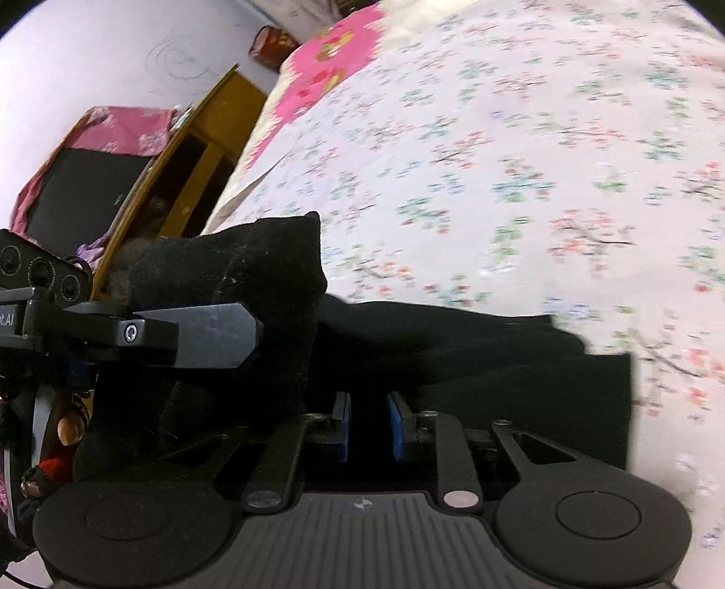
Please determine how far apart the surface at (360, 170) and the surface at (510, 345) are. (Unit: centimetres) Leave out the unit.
26.4
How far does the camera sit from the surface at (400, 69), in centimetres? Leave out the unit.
37.5
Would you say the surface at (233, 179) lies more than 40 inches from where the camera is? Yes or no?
No.
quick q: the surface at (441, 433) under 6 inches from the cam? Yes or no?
Yes.
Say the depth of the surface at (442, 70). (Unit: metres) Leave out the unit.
0.317
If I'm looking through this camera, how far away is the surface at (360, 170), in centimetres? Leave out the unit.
33.0
